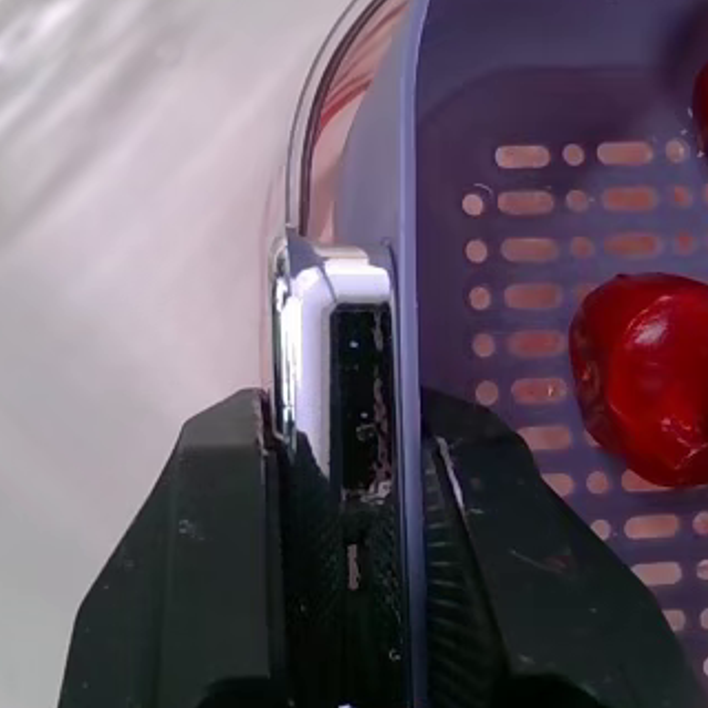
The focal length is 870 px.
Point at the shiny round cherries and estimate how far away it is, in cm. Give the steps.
Location: (682, 377)
Opposite edges: (685, 277), (685, 487)
Apparent span = 487 - 277 = 210 px
True span ≈ 3.2 cm
Depth = focal length · true span / apparent span = 870 · 3.2 / 210 = 13.3 cm
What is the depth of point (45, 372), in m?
0.191
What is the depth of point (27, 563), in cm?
19.0
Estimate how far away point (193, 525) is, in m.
0.069
